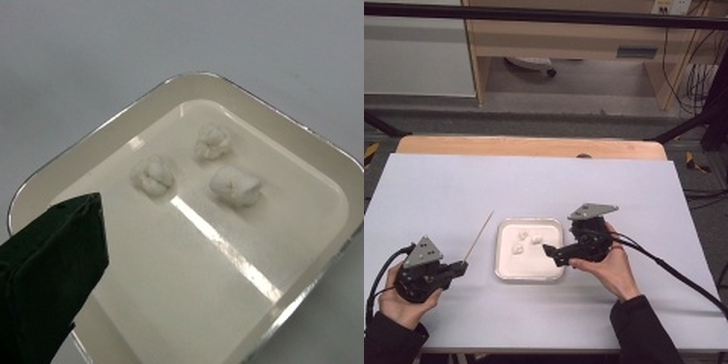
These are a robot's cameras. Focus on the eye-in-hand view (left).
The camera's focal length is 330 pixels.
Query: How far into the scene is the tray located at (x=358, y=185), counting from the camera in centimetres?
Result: 15.3 centimetres
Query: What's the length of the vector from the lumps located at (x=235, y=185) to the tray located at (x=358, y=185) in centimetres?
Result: 6.1 centimetres
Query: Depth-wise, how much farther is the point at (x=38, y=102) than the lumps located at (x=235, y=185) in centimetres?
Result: 10.5 centimetres
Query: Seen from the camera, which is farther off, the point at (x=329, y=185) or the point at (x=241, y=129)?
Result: The point at (x=241, y=129)
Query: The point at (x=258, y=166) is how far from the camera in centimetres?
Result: 18.7 centimetres
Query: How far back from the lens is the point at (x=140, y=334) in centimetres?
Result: 15.3 centimetres
